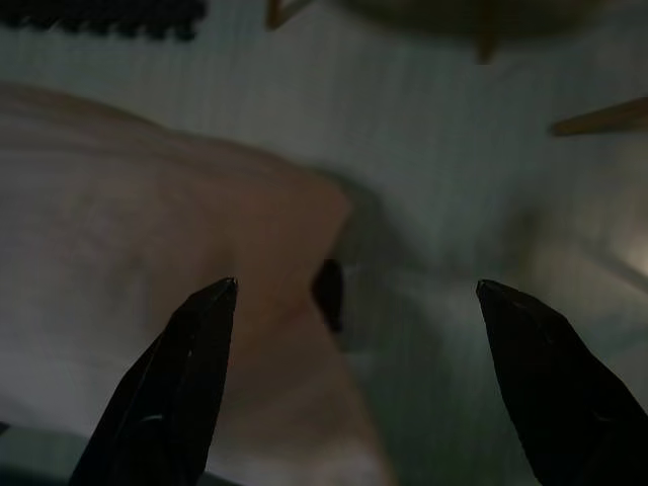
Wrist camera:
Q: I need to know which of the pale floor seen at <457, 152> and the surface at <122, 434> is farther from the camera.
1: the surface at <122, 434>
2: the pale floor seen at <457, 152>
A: 2: the pale floor seen at <457, 152>
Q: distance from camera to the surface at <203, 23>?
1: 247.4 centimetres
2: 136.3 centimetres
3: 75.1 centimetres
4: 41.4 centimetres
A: 3: 75.1 centimetres
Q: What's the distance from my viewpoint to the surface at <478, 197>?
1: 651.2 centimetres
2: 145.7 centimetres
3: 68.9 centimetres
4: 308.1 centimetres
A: 3: 68.9 centimetres
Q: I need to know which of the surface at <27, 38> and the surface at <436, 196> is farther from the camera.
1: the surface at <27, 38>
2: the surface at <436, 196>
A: 1: the surface at <27, 38>
